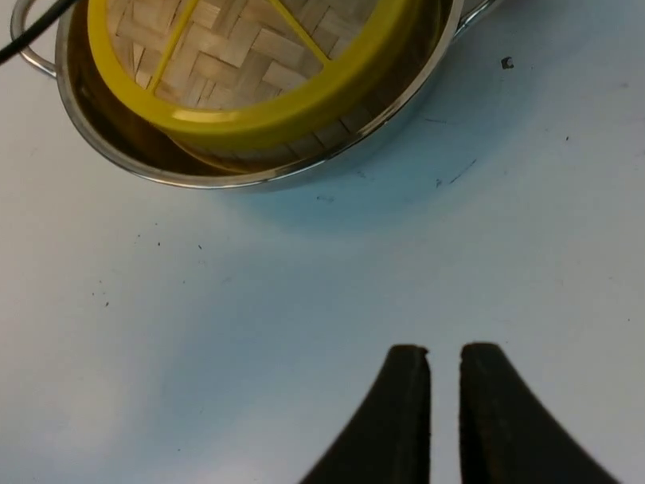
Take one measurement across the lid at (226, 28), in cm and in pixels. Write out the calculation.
Physical size ≈ 19.9 cm
Edge pixels: (88, 28), (410, 28)
Apparent size = 410 - 88 = 322 px
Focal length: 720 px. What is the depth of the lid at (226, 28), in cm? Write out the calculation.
Depth = focal length * physical size / apparent size = 720 * 19.9 / 322 = 44.5 cm
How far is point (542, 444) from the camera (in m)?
0.084
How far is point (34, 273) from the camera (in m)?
0.496
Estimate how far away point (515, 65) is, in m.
0.483
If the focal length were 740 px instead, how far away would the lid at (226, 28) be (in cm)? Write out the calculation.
Depth = focal length * physical size / apparent size = 740 * 19.9 / 322 = 45.7 cm
